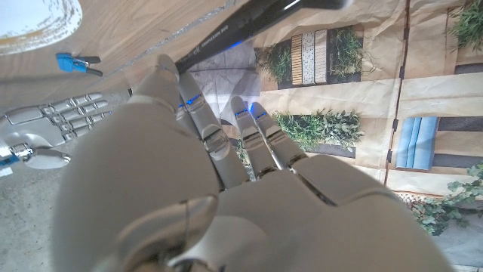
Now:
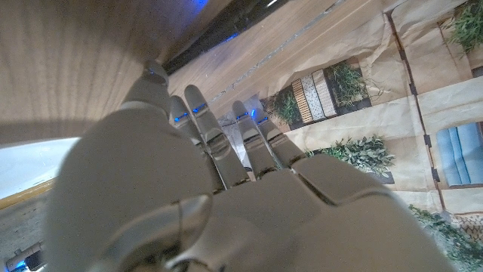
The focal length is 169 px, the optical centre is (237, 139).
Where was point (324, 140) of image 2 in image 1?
[307, 107]
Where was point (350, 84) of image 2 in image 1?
[348, 53]
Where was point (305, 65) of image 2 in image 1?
[310, 20]
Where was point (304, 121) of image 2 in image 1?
[293, 82]
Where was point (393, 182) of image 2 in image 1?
[354, 157]
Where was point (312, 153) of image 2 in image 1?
[292, 116]
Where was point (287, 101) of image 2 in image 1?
[282, 57]
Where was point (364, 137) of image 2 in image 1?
[344, 111]
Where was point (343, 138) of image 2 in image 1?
[325, 108]
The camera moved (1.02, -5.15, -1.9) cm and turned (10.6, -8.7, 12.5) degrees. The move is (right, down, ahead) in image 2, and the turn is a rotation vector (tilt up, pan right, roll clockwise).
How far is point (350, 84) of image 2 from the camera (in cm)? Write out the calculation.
Same point in image 1: (348, 53)
Lens distortion: small, but non-square pixels can throw off triangulation
Depth by eye ≈ 42.2 cm
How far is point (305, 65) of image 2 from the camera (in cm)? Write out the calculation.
Same point in image 1: (310, 20)
Lens distortion: small, but non-square pixels can throw off triangulation
Depth by eye ≈ 47.7 cm
